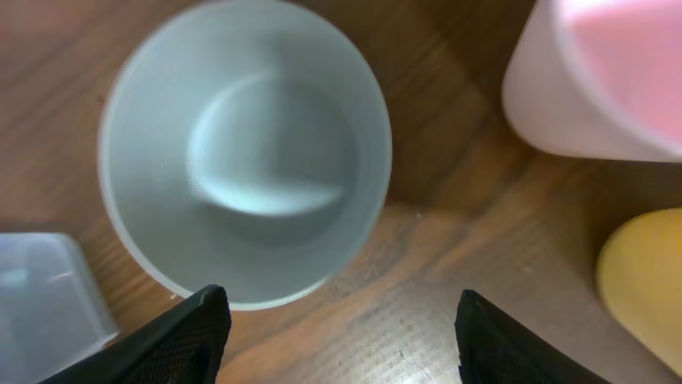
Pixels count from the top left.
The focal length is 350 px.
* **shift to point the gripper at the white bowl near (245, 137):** left 48 millimetres, up 22 millimetres
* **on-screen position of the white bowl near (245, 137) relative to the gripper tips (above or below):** above
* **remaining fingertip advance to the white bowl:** 102 millimetres
